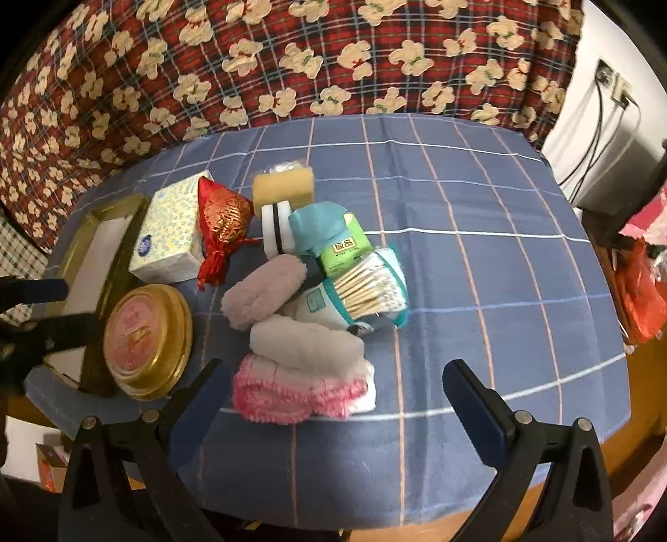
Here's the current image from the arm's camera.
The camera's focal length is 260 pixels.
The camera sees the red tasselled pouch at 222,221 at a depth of 0.24m.
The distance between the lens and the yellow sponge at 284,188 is 0.24m.
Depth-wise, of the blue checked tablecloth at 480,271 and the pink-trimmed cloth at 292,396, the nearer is the pink-trimmed cloth.
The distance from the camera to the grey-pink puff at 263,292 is 0.18m.
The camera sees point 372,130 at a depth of 0.37m.
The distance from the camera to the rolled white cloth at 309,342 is 0.16m.
